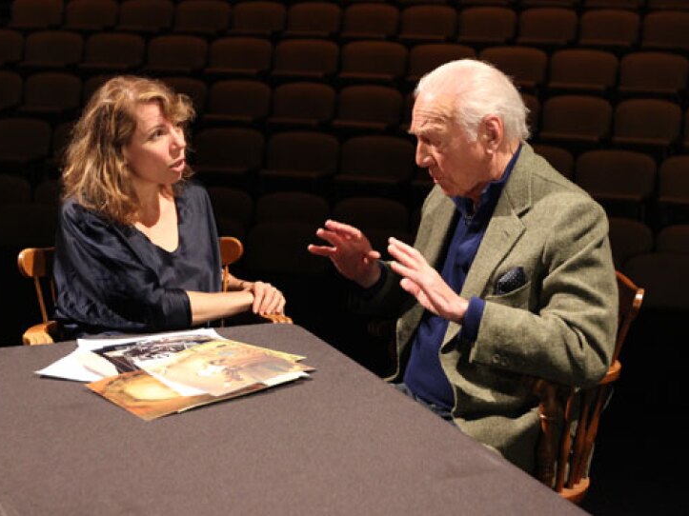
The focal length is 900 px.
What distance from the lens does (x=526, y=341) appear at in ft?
4.43

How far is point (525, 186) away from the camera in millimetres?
1510

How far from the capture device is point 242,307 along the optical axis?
175 cm

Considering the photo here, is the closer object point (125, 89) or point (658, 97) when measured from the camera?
point (125, 89)

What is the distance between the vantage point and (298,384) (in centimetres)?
127

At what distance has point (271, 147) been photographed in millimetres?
4553

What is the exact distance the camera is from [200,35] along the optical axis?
5680 millimetres

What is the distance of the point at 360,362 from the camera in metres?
3.04

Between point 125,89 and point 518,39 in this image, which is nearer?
point 125,89

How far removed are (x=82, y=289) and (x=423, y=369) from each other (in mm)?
659

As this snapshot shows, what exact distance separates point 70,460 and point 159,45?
15.7ft

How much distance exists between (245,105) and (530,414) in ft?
12.3

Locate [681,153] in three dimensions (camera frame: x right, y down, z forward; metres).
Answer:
(1.61, -0.50, 4.36)

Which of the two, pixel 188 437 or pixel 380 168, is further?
pixel 380 168

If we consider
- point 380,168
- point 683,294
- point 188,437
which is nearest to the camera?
point 188,437

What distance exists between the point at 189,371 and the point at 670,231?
2916 millimetres

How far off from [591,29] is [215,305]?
4.16m

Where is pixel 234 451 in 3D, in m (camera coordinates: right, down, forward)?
(-0.13, 0.22, 1.04)

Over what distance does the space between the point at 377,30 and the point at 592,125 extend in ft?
5.45

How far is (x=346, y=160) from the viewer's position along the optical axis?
4.46 metres

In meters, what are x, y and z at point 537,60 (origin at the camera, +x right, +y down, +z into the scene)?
(1.05, -1.08, 4.95)

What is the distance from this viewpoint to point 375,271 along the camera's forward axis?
168cm

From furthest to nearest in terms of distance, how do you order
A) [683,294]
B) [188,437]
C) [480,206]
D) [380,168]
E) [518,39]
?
[518,39], [380,168], [683,294], [480,206], [188,437]
